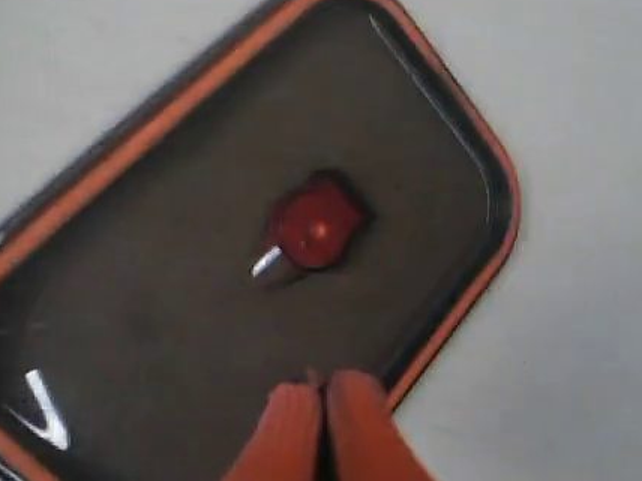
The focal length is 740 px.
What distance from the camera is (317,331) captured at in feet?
0.92

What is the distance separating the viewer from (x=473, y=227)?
1.040ft

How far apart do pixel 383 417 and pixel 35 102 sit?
0.19 meters

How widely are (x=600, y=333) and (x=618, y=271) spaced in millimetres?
32

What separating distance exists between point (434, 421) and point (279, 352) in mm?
78

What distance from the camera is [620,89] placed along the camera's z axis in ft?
1.21

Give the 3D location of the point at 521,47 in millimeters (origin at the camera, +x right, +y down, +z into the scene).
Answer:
(92, -89, 341)

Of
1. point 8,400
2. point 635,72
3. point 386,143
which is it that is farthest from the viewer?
point 635,72

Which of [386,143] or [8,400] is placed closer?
[8,400]

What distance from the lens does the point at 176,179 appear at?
0.846 ft

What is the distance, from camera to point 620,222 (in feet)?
1.19

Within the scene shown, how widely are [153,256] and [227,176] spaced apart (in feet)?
0.13

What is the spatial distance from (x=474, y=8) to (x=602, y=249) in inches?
5.11

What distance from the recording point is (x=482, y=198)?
0.32 meters

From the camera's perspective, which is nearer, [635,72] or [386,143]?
[386,143]

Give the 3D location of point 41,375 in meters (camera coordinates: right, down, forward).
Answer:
(-0.088, 0.042, 0.235)

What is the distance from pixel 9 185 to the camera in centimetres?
23.6

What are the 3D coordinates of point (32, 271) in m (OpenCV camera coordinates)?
(-0.091, 0.010, 0.235)

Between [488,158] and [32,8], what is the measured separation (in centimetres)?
18.9

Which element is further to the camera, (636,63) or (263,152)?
(636,63)

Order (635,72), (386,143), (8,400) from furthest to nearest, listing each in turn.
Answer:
1. (635,72)
2. (386,143)
3. (8,400)

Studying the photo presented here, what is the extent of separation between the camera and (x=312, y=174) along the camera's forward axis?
0.924ft

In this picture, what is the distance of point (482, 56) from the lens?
0.33 meters
